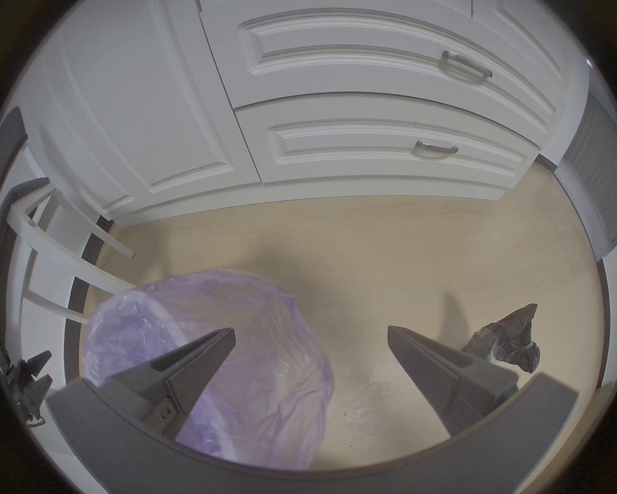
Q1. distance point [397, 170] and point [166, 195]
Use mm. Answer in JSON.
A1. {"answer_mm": 633}

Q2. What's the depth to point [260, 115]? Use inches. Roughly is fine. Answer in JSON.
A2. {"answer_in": 9}

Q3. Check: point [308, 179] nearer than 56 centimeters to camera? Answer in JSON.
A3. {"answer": true}

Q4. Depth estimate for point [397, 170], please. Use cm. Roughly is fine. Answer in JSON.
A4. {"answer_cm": 34}

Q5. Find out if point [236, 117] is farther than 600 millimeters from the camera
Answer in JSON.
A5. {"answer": false}

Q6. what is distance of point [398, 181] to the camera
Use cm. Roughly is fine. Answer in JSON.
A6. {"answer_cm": 38}

